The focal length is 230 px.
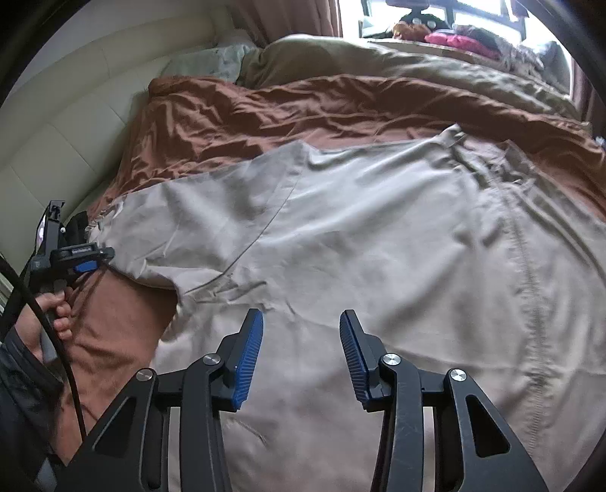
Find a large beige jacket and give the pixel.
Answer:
(378,242)

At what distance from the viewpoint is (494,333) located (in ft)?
0.378

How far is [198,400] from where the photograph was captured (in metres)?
0.055

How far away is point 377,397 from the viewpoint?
6.2 centimetres

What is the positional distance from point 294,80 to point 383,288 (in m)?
0.749

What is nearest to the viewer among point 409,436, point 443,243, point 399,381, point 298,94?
point 409,436

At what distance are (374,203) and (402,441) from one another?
0.205 meters

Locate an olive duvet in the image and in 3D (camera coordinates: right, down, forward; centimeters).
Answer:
(378, 64), at (26.6, -62.7, 57.6)

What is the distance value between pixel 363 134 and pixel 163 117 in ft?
1.663

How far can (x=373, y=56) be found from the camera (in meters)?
0.577

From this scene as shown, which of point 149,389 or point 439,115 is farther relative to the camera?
point 439,115

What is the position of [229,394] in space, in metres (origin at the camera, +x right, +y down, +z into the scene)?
(-0.022, 0.044, 0.063)

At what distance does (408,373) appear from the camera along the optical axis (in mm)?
65

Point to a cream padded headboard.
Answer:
(76, 98)

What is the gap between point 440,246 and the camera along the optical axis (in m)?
0.171

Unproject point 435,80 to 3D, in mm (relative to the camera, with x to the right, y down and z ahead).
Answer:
(412, -522, 489)

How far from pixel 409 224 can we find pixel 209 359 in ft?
0.609

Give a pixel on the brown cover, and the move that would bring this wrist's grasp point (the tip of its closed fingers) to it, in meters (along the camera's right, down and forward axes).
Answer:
(264, 113), offset (-0.076, -0.349, 0.337)

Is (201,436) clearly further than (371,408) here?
No

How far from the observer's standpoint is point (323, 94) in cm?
49.4

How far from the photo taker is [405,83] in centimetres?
41.3
